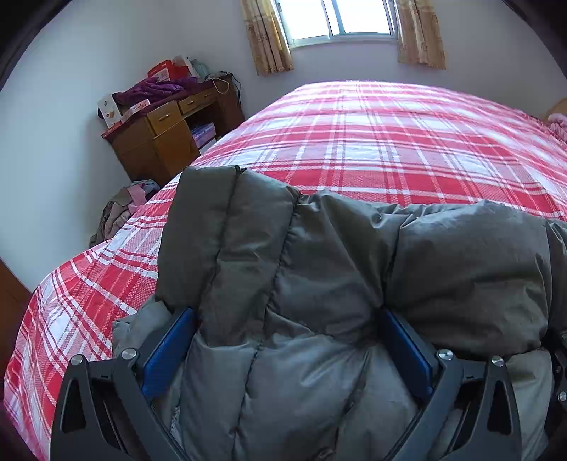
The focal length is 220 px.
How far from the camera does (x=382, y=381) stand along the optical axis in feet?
0.22

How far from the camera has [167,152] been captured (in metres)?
1.15

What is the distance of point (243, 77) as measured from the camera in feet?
5.11

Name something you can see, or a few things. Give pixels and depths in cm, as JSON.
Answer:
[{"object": "grey puffer jacket", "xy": [319, 277], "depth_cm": 9.9}, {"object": "wooden desk", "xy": [166, 131], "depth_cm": 109.3}, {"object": "red plaid cover", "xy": [389, 141], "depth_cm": 25.0}]

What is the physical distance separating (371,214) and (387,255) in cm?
2.3

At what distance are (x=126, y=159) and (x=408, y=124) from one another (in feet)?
5.61

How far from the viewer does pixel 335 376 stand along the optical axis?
77 millimetres

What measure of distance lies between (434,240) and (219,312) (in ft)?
0.35

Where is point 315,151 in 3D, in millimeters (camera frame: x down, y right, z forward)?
(-119, 39, 260)

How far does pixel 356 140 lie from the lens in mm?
266

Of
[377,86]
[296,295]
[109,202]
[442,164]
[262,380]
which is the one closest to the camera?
[262,380]

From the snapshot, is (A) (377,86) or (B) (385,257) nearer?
(B) (385,257)

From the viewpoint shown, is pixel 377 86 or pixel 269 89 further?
pixel 269 89

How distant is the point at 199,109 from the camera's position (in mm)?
1308

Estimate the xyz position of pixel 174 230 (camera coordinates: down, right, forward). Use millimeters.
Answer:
(-8, -60, 108)

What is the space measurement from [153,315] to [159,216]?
0.20m

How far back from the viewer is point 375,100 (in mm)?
448

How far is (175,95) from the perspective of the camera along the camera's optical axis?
3.508 ft
